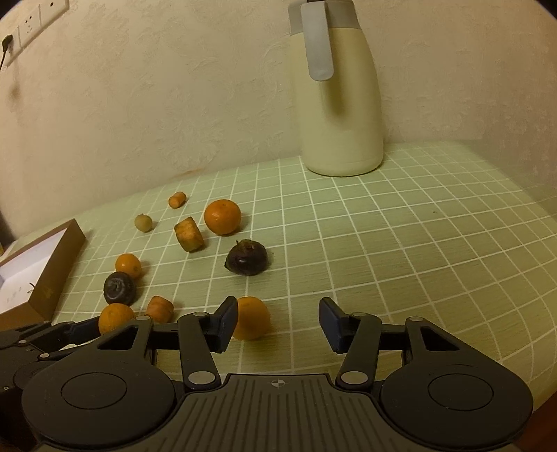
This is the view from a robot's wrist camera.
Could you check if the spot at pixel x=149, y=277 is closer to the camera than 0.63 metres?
Yes.

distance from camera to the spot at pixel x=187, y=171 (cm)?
~49.3 centimetres.

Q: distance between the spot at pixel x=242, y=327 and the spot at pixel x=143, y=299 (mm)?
~134 millimetres.

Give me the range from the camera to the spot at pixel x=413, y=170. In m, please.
~0.350 metres.

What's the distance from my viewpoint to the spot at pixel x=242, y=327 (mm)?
~175 millimetres.

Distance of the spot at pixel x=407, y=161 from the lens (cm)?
~37.6 centimetres.

